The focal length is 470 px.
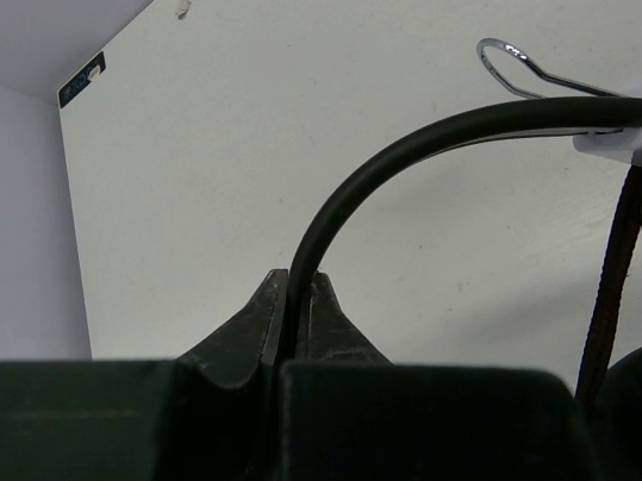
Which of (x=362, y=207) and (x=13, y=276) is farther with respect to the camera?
(x=13, y=276)

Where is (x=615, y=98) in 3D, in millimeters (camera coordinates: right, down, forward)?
(72, -35, 113)

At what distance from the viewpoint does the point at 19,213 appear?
0.604m

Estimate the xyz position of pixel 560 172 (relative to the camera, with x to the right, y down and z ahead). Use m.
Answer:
(0.174, -0.050, 0.337)

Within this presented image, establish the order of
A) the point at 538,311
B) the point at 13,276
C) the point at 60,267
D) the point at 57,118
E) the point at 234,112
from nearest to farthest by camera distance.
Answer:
the point at 538,311 → the point at 234,112 → the point at 13,276 → the point at 60,267 → the point at 57,118

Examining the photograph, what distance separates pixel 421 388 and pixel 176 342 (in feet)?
1.681

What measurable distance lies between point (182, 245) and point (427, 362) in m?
0.296

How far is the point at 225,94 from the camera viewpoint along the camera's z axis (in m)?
0.519

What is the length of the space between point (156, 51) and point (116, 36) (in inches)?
4.03

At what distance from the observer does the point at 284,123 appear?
47.1 centimetres

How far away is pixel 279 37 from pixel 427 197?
0.245 m

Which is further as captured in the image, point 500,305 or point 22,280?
point 22,280

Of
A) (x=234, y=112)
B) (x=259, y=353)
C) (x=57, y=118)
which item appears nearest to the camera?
(x=259, y=353)

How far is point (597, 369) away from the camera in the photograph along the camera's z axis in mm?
165

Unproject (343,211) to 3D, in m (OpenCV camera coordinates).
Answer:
(0.006, -0.007, 0.119)

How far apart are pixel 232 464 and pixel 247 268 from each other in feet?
1.359

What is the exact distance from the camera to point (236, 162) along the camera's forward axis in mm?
497

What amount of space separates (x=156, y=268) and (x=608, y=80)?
471 millimetres

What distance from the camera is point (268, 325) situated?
3.86 inches

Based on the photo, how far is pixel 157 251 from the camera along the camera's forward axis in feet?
1.777

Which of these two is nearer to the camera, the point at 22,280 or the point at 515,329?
the point at 515,329

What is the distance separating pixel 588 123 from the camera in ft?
0.375

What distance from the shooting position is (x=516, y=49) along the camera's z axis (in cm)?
36.1
